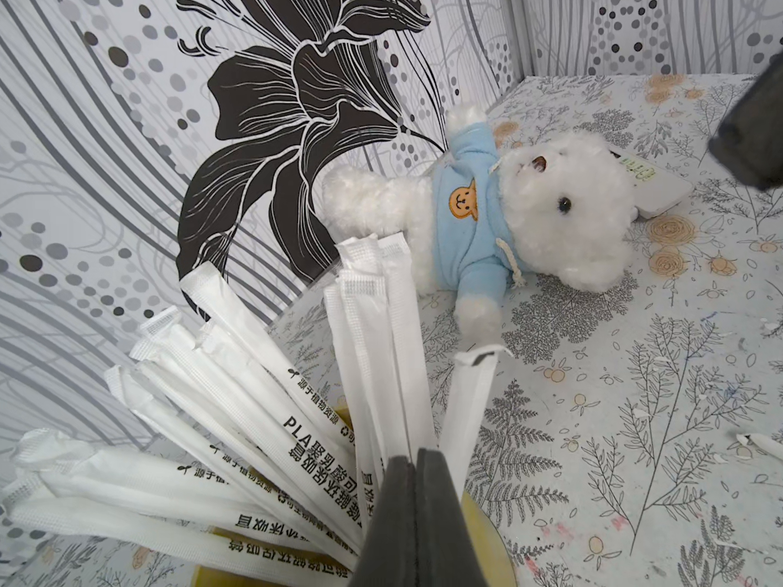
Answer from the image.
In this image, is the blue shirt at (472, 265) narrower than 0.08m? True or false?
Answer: true
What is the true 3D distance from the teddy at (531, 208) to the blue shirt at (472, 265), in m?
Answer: That's roughly 0.072m.
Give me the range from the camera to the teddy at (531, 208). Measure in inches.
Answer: 12.4in.
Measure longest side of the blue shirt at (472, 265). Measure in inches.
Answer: Maybe 6.4in.
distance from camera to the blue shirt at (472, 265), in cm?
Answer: Somewhere near 35.0cm.
